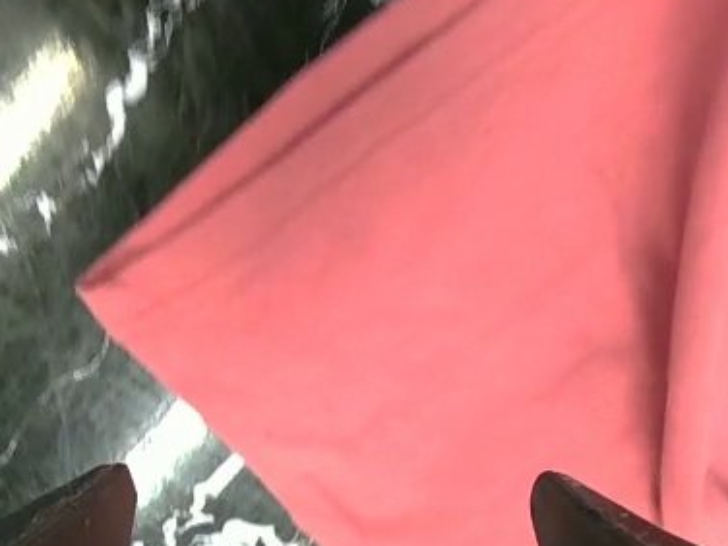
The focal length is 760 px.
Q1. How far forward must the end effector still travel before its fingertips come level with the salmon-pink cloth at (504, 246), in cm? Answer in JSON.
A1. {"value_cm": 11.0}

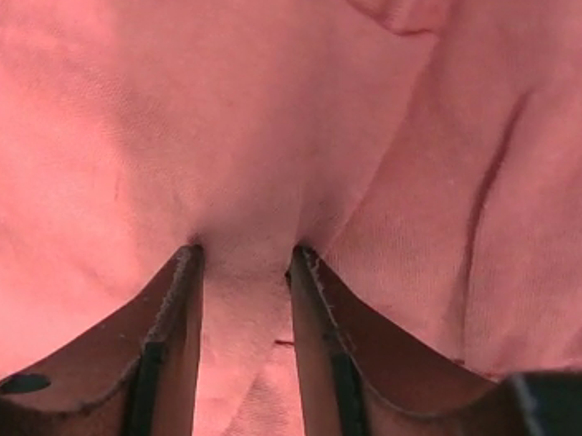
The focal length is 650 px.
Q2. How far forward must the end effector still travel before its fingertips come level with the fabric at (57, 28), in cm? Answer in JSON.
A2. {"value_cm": 3.0}

